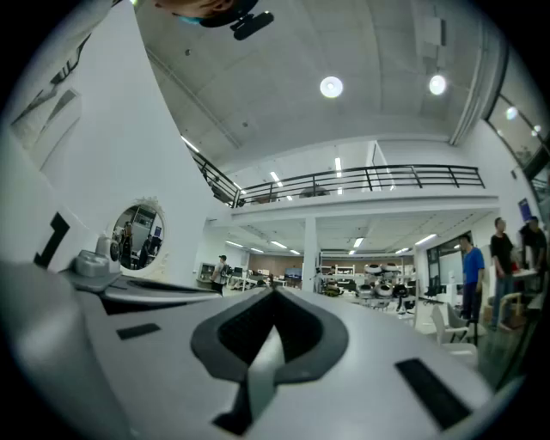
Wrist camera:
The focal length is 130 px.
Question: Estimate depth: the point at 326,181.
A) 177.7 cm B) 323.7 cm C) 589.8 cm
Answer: B) 323.7 cm

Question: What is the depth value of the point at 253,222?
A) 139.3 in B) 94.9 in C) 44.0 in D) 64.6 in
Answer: A) 139.3 in

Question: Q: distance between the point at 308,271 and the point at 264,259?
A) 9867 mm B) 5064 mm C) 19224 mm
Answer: B) 5064 mm

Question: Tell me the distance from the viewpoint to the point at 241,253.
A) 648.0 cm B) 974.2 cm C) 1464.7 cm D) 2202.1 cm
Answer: A) 648.0 cm

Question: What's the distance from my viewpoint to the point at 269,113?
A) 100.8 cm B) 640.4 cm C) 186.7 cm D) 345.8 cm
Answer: D) 345.8 cm

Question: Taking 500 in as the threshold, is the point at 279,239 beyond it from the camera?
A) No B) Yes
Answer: A) No

